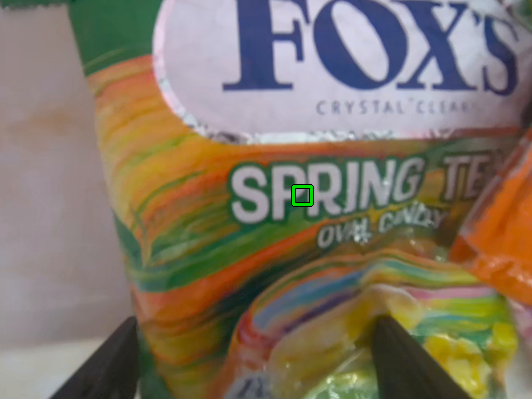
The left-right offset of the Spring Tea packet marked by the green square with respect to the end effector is 1 cm right.
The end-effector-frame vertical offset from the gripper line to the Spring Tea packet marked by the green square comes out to 5 cm up.
